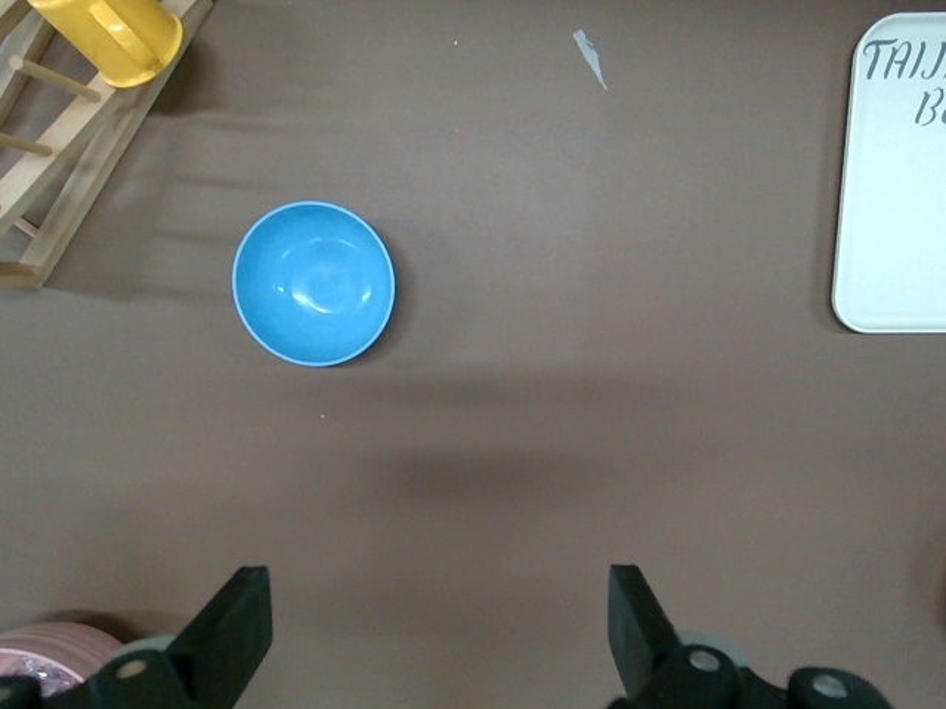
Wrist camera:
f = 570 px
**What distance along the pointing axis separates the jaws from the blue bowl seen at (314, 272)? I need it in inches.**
Roughly 13.9 in.

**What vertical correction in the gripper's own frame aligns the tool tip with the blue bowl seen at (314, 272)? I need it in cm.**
Up: 11.0 cm.

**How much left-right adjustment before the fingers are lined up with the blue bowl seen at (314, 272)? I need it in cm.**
Left: 13.5 cm.

